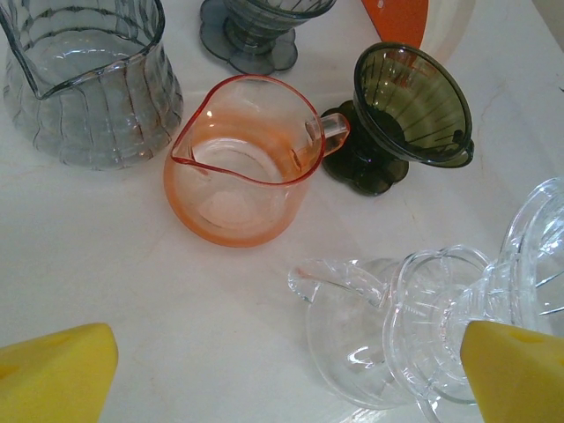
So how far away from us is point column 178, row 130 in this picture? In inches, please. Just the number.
10.7
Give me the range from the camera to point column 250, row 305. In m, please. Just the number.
0.247
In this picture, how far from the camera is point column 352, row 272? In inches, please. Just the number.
7.6
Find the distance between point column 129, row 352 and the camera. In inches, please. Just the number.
8.3
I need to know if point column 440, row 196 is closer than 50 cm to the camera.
Yes
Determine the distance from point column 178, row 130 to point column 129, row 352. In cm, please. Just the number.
16.3
